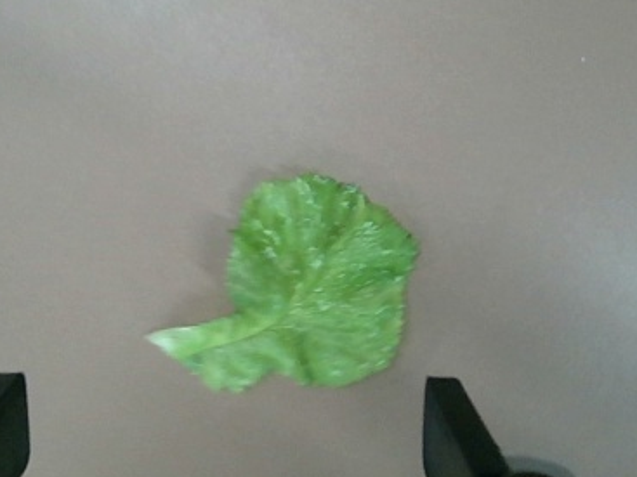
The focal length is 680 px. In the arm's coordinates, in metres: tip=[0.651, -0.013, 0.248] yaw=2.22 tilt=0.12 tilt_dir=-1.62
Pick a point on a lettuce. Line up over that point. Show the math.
Lettuce: at (321, 261)
Spot straight below the gripper: (289, 259)
Error right in the picture ≈ 0.020 m
Error up in the picture ≈ -0.002 m
Picture right, in the arm's axes = (cos(yaw), sin(yaw)) = (cos(2.22), sin(2.22)) = (-0.605, 0.797)
Picture up, in the arm's axes = (-sin(yaw), cos(yaw)) = (-0.797, -0.605)
Move = error right × picture right + error up × picture up = 0.020 × (-0.605, 0.797) + (-0.002) × (-0.797, -0.605) = (-0.011, 0.017) m
New position = tip + move = (0.651, -0.013) + (-0.011, 0.017) = (0.640, 0.004) m
Length of the move = √((-0.011)² + 0.017²) = 0.02025 m
Lined up before the move (within 0.02 m)? 0.02025 ≥ 0.02, so no
